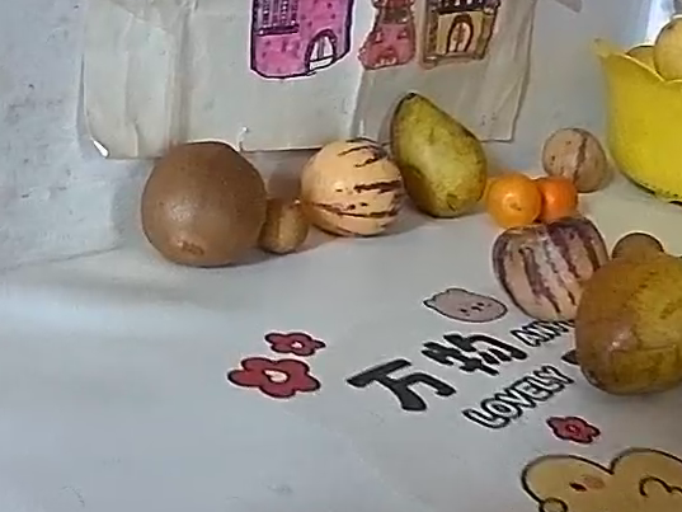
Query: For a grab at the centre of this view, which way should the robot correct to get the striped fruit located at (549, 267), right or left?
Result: right
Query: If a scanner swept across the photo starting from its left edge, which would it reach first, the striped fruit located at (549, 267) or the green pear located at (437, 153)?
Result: the green pear
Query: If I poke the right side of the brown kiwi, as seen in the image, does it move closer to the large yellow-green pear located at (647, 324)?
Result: no
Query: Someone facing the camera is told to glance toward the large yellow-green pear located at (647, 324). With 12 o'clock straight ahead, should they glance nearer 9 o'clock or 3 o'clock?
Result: 9 o'clock
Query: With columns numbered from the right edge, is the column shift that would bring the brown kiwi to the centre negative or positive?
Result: negative
